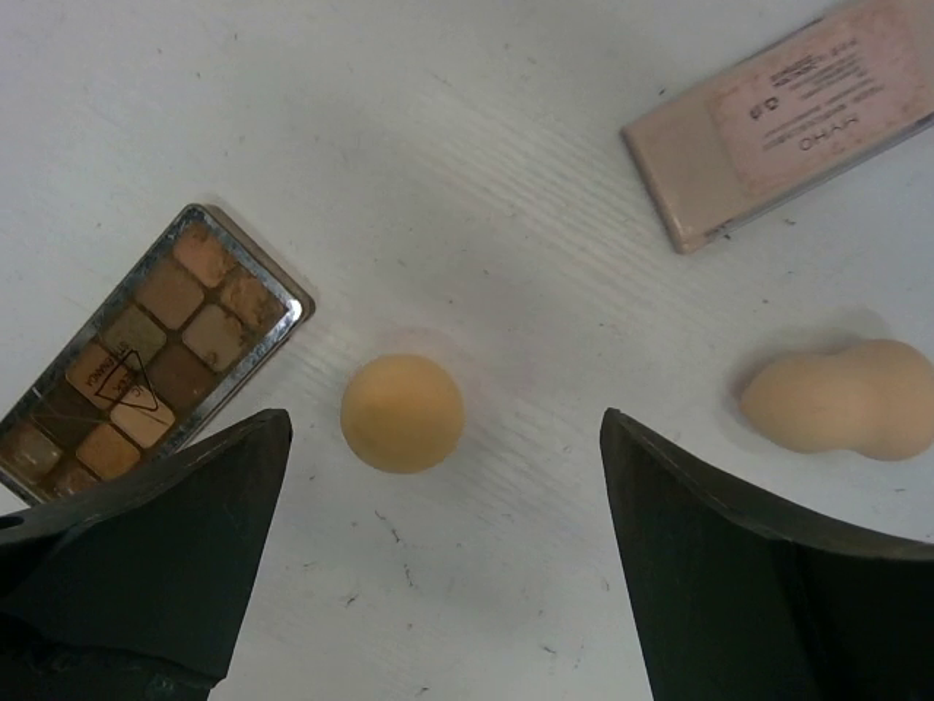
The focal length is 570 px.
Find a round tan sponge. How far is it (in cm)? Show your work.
Pixel: (402, 414)
Opposite edges: (340, 414), (464, 414)
Span in pixels = 464 - 340 = 124 px
True span ≈ 4.0 cm
Depth = focal length * true span / span in pixels = 570 * 4.0 / 124 = 18.4 cm
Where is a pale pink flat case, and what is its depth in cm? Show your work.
Pixel: (781, 119)
Opposite edges: (764, 49), (831, 176)
Span in pixels = sqrt((831 - 764)^2 + (176 - 49)^2) = 144 px
True span ≈ 4.5 cm
Depth = focal length * true span / span in pixels = 570 * 4.5 / 144 = 17.8 cm
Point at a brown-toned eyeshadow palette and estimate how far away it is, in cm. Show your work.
Pixel: (148, 352)
Opposite edges: (86, 322), (198, 429)
Span in pixels = sqrt((198 - 86)^2 + (429 - 322)^2) = 155 px
True span ≈ 5.3 cm
Depth = focal length * true span / span in pixels = 570 * 5.3 / 155 = 19.5 cm
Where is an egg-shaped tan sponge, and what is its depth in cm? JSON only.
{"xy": [854, 399], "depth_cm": 17.5}
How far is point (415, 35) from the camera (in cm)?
18.1
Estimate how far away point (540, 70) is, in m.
0.18
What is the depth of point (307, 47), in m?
0.18
